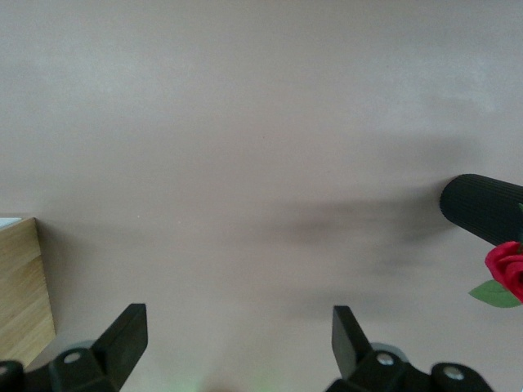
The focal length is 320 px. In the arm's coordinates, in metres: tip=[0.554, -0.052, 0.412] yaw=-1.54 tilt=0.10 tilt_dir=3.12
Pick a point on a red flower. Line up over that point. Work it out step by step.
Red flower: pixel (503, 260)
Spot straight below the gripper: (256, 182)
Error right in the image ≈ 0.196 m
Error up in the image ≈ -0.007 m
Image right, in the arm's axes = (cos(yaw), sin(yaw)) = (cos(-1.54), sin(-1.54)) = (0.031, -1.000)
Image up, in the arm's axes = (-sin(yaw), cos(yaw)) = (1.000, 0.031)
Move = error right * image right + error up * image up = 0.196 * (0.031, -1.000) + (-0.007) * (1.000, 0.031) = (-0.001, -0.196) m
New position = tip + move = (0.554, -0.052) + (-0.001, -0.196) = (0.553, -0.248) m
Length of the move = sqrt((-0.001)^2 + (-0.196)^2) = 0.196 m
Already lined up (within 0.02 m)? 0.196 >= 0.02, so no
